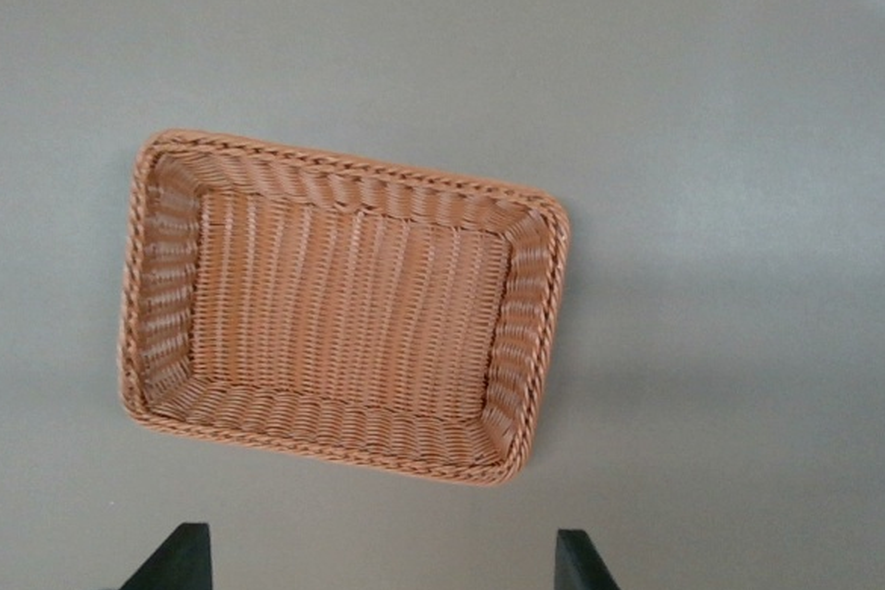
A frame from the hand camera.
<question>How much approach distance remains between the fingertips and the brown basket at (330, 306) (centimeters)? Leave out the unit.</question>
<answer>37.1</answer>
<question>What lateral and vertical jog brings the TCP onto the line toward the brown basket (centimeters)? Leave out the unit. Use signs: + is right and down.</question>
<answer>[-7.2, -6.0]</answer>
